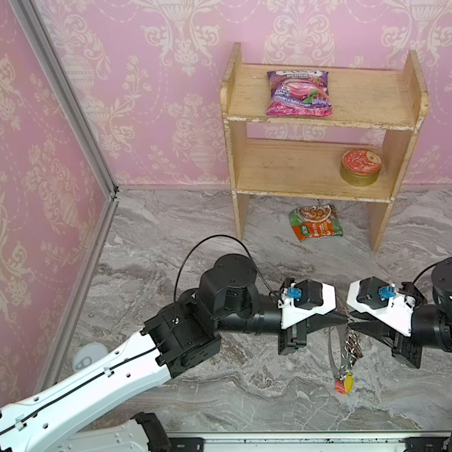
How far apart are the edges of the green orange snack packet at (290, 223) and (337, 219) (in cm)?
13.7
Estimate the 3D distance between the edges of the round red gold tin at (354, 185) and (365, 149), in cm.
10.1
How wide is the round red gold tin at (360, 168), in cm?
9.8
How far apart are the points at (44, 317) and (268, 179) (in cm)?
64.3
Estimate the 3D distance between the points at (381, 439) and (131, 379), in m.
0.572
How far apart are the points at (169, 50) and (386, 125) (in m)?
0.557
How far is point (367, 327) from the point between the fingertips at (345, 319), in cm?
5.3
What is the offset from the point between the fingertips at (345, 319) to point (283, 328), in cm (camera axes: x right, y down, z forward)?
-9.6, 0.2, -4.2
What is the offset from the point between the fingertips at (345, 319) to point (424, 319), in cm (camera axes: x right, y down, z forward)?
8.1, -2.6, -9.9
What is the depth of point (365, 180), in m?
0.940
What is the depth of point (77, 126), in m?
1.051
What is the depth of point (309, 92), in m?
0.769
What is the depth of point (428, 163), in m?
1.204
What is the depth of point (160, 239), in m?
1.104
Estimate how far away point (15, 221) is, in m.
0.824
